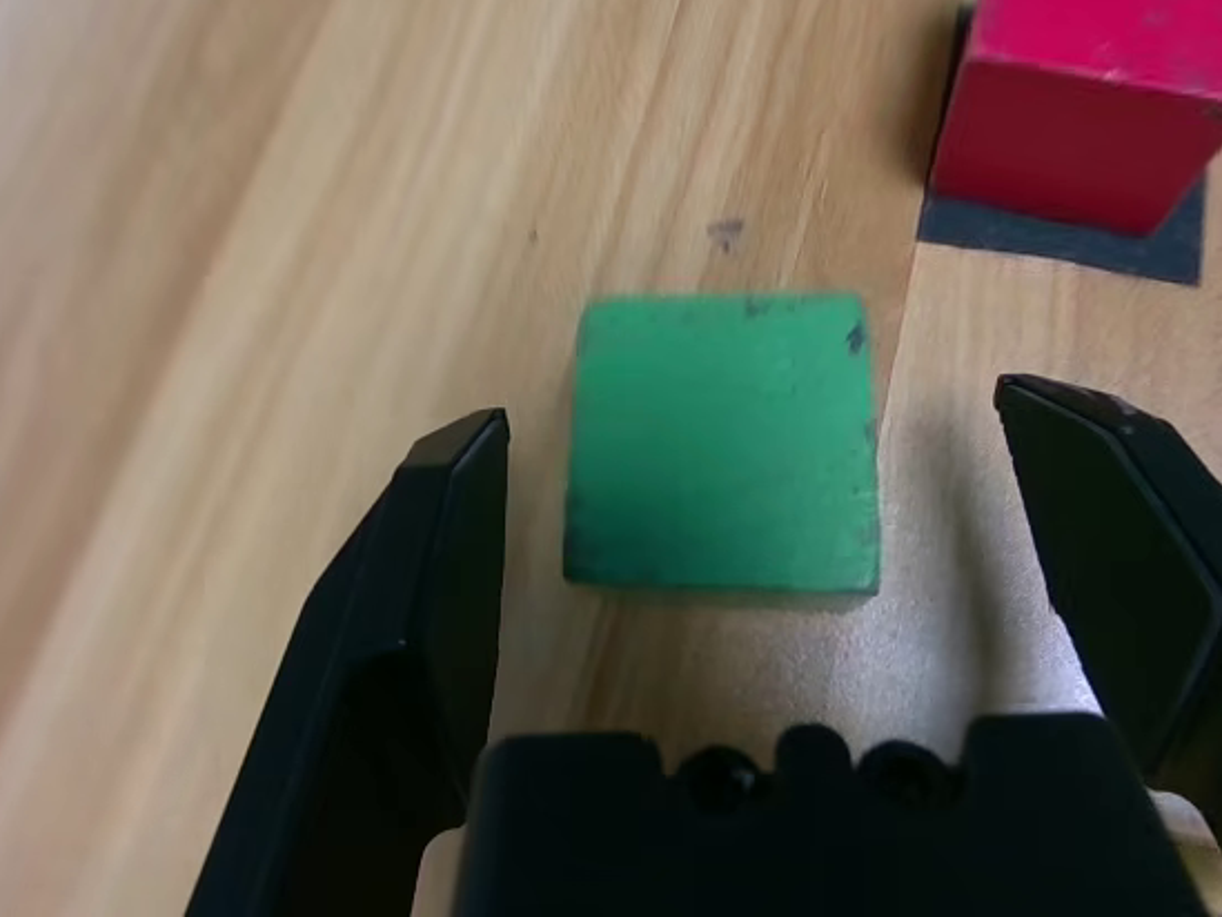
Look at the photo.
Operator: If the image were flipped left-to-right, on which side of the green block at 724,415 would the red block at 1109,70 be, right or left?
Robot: left
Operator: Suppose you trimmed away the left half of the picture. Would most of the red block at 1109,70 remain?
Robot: yes
